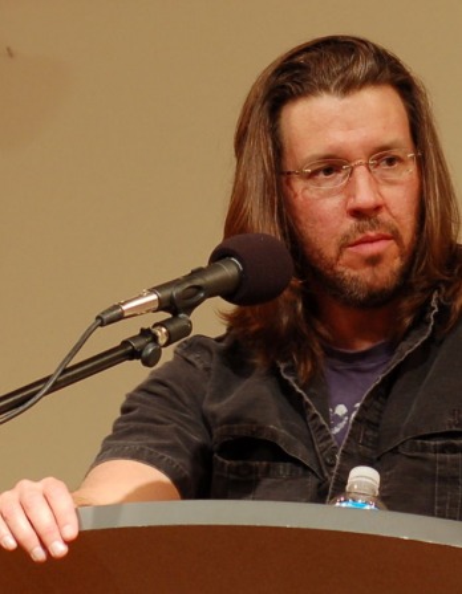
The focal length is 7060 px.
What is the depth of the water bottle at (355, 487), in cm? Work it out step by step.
Edges: (333, 505), (383, 505)
Actual size ≈ 4.3 cm
Size in the image = 383 - 333 = 50 px
Distance from the camera = focal length × actual size / size in the image = 7060 × 4.3 / 50 = 607.2 cm
